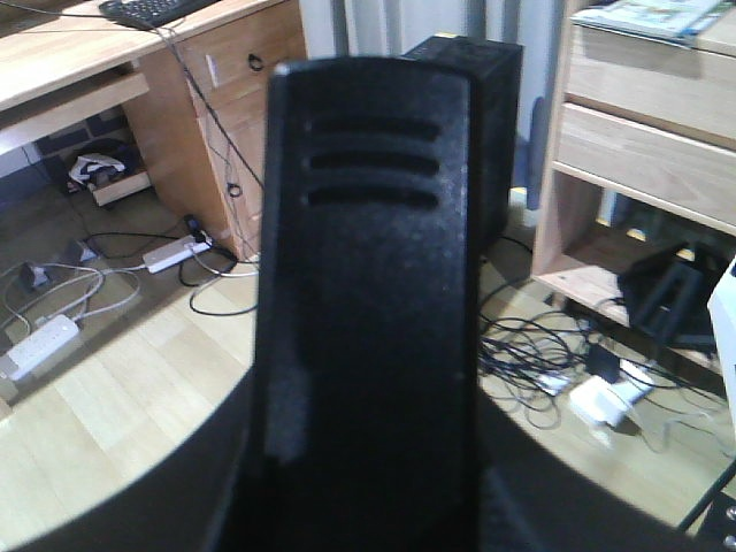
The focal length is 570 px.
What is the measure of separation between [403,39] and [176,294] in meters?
1.078

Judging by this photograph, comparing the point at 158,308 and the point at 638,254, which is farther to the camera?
the point at 158,308

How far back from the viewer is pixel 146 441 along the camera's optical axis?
134.4 centimetres

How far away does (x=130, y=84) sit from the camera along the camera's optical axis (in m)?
1.294

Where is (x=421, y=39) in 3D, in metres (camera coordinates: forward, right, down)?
(1.767, 0.213, -0.668)

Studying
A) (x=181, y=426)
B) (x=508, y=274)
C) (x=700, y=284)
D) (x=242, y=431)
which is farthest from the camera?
(x=508, y=274)

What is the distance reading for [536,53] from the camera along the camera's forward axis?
1.551m

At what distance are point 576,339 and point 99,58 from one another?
129.0cm

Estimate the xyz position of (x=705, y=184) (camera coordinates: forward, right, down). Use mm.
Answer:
(1014, 628, -124)

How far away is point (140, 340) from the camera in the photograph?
159.3cm

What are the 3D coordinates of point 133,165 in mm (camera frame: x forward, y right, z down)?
(2110, -813, -330)

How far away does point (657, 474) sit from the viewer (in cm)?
115.5

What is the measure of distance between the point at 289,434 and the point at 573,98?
1173 mm

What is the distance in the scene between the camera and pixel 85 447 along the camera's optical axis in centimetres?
134.9

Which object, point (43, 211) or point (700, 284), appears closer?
point (700, 284)

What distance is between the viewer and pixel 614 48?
0.988m

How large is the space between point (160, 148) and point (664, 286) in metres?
1.450

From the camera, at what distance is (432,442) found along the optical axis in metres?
0.080

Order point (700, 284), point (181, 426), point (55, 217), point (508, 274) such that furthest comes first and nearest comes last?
point (55, 217) > point (508, 274) > point (181, 426) > point (700, 284)

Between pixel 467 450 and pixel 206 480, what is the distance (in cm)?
3.6

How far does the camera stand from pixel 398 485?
0.258 feet
